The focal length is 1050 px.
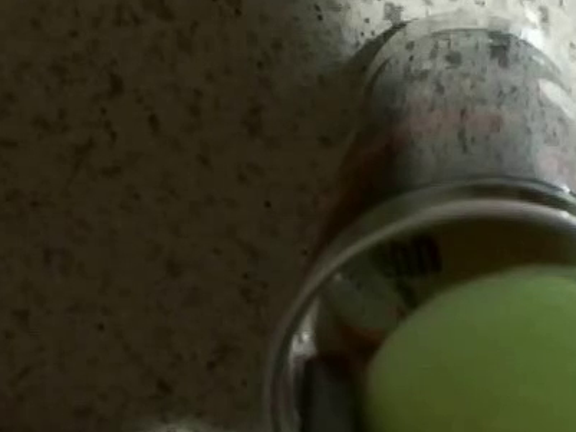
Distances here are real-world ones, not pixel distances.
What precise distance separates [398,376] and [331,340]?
35 millimetres

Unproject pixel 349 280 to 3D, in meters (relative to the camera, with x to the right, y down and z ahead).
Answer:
(0.011, 0.012, 0.192)

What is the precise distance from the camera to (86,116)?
0.398 m

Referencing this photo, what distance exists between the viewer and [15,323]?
1.417ft

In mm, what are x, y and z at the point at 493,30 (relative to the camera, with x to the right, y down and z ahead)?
(71, -64, 364)

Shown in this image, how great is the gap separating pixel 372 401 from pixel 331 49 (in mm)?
236

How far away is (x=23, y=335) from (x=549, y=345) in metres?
0.318

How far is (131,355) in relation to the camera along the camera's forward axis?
43.0 cm

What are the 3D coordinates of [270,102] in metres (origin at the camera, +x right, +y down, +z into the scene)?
(-0.006, -0.041, 0.386)

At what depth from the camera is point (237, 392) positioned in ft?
1.404

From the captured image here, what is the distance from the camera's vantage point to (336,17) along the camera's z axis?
0.372 m

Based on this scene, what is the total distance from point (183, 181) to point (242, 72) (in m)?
0.048

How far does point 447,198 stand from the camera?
0.183 meters

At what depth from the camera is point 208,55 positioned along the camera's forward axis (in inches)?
15.11

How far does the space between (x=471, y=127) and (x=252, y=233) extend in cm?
18.6

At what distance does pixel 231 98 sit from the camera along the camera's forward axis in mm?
388

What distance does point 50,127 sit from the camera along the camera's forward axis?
1.316ft
